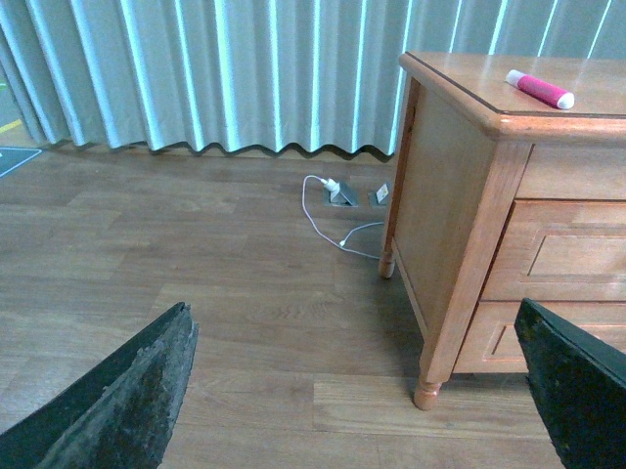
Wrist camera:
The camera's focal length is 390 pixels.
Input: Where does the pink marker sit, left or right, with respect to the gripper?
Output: To bring the tool in line with the pink marker, nudge it right.
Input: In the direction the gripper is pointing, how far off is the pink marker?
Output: For the fingertips to be even with the pink marker, the arm must advance 331 millimetres.
